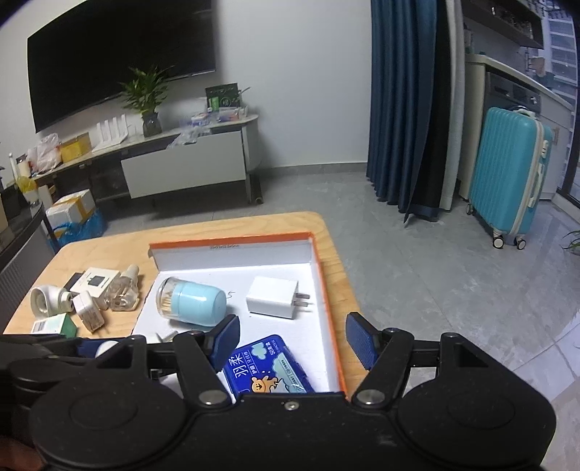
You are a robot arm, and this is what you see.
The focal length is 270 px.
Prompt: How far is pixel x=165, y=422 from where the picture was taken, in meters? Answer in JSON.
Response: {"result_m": 0.043}

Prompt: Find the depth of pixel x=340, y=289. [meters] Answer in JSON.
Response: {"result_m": 0.315}

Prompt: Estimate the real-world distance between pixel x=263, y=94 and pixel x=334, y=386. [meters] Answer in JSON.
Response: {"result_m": 1.544}

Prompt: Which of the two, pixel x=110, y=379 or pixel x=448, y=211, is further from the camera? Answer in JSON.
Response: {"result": "pixel x=448, y=211"}

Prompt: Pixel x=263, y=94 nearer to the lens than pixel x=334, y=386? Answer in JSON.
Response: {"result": false}

